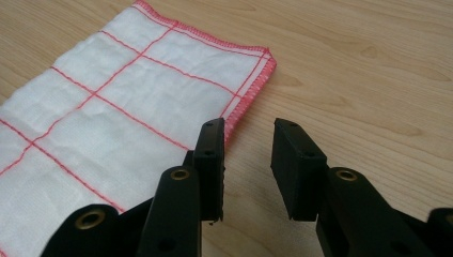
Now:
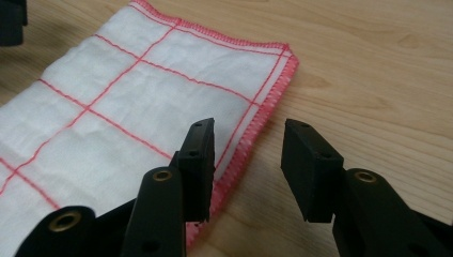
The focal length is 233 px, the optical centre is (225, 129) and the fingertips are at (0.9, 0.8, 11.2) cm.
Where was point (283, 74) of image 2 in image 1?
[262, 72]
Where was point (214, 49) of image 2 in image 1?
[205, 49]
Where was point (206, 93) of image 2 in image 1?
[197, 86]
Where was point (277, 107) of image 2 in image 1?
[255, 100]
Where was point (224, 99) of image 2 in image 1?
[212, 91]
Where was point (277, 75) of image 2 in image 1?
[257, 73]
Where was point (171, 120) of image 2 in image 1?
[167, 107]
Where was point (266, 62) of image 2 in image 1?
[249, 62]
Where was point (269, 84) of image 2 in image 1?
[250, 80]
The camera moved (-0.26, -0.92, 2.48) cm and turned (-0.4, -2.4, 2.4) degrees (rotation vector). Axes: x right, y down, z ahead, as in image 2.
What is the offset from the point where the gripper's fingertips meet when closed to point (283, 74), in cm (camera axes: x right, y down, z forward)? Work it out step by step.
In image 1: (262, 72)
Lens distortion: small, but the shift is too small to rely on once the turn is undone
Depth by eye ≈ 13.3 cm
Right of the camera = (x − centre x) × depth / focal length = (283 − 225) × 13.3 / 233 = 3.3 cm
Down from the camera = (y − centre y) × depth / focal length = (74 − 129) × 13.3 / 233 = -3.1 cm
Offset = (right, down, depth) − fingertips = (3.3, -3.1, 13.3) − (0.9, 0.8, 11.2) = (2.4, -3.9, 2.1) cm
Is that point where the fingertips would close? no
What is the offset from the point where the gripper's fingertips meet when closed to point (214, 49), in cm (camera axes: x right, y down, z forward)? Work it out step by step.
In image 1: (205, 49)
Lens distortion: small
Without the rotation = (205, 49) rotated by (0.4, 2.4, -2.4) degrees = (211, 48)
Disparity in x = 211 − 214 = -3 px, too small to triangulate
Depth by eye ≈ 15.1 cm
Right of the camera = (x − centre x) × depth / focal length = (214 − 225) × 15.1 / 233 = -0.7 cm
Down from the camera = (y − centre y) × depth / focal length = (49 − 129) × 15.1 / 233 = -5.2 cm
Offset = (right, down, depth) − fingertips = (-0.7, -5.2, 15.1) − (0.9, 0.8, 11.2) = (-1.6, -6.0, 3.9) cm
Is that point where the fingertips would close? no
